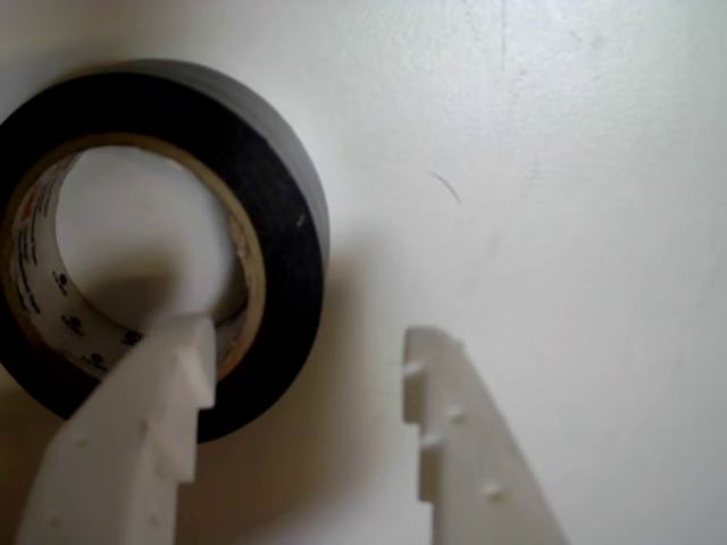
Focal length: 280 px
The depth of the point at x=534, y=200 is 111mm.
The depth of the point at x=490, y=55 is 99mm.
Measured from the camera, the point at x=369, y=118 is 105mm away.
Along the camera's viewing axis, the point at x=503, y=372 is 128mm out.
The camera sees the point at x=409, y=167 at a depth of 109mm.
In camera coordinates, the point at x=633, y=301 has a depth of 120mm.
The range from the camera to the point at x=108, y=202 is 114mm.
